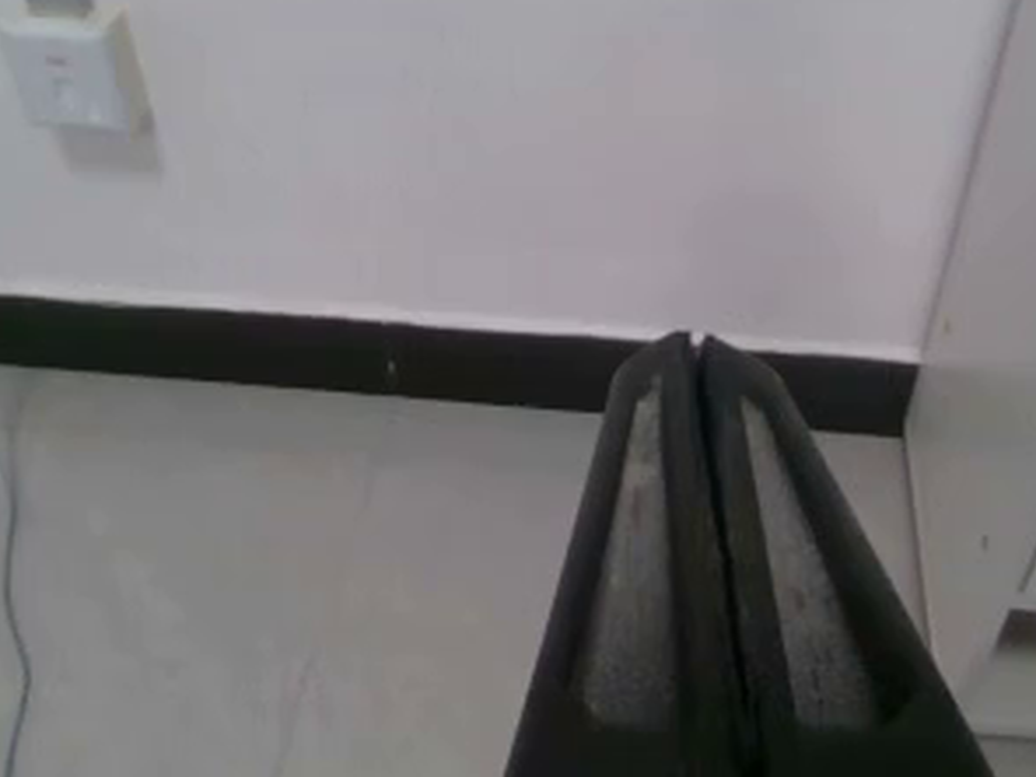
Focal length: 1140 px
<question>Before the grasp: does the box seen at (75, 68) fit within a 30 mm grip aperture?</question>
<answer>no</answer>
